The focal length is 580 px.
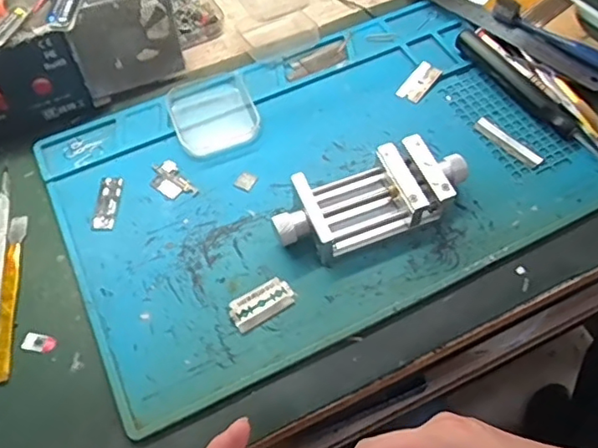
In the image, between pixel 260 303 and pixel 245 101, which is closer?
pixel 260 303

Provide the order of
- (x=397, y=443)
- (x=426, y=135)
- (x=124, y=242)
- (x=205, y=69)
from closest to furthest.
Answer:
(x=397, y=443)
(x=124, y=242)
(x=426, y=135)
(x=205, y=69)

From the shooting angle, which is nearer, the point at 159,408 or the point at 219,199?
the point at 159,408

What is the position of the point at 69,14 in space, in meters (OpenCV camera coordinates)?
(-0.153, -0.140, 0.387)

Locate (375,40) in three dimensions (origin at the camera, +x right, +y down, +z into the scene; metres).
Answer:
(0.066, -0.156, 0.490)

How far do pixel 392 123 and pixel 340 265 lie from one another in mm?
128

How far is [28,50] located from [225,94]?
141 mm

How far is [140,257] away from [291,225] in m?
0.106

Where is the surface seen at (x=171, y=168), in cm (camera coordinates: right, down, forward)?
(-9.4, -4.1, 42.7)

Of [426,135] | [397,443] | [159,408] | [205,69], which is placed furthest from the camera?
[205,69]

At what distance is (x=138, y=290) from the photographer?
380 millimetres

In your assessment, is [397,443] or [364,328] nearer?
[397,443]

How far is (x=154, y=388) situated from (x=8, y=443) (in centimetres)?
8.6

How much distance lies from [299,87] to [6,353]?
11.18 inches

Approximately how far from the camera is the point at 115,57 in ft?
1.464

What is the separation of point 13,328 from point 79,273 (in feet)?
0.168

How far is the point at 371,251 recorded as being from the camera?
0.389 metres

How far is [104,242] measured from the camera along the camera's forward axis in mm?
399

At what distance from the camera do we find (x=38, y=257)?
397 millimetres

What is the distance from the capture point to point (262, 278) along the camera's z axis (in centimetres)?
38.1

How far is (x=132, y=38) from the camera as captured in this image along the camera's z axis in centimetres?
44.0

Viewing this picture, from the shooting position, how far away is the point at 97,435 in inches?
13.18

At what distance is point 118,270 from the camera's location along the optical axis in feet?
1.275
